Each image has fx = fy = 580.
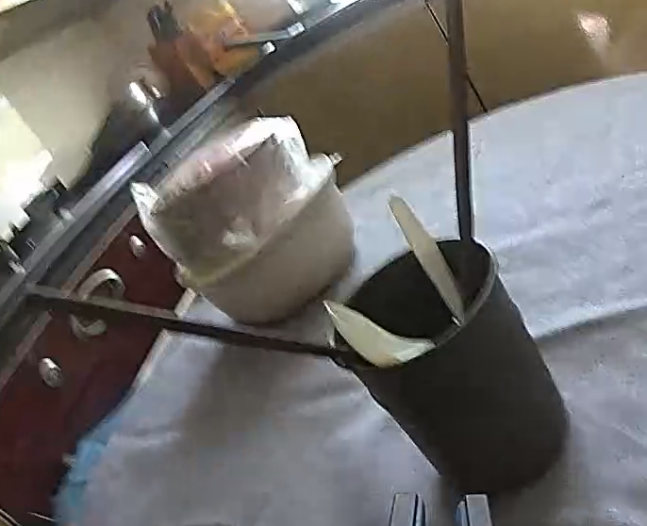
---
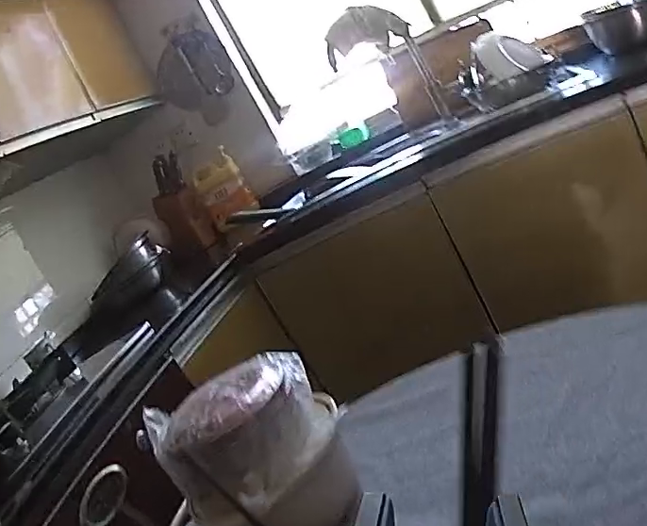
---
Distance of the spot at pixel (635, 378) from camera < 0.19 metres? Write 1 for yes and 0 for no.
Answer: 0
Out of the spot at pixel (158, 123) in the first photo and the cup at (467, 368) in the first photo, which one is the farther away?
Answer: The spot at pixel (158, 123) in the first photo.
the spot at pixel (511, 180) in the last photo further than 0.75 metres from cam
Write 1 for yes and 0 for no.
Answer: 1
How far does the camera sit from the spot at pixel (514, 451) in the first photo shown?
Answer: 0.239 metres.
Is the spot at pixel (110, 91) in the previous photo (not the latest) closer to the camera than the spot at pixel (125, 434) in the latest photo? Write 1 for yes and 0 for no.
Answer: 0
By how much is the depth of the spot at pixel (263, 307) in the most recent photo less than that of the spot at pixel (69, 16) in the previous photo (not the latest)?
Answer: 0.263 metres.
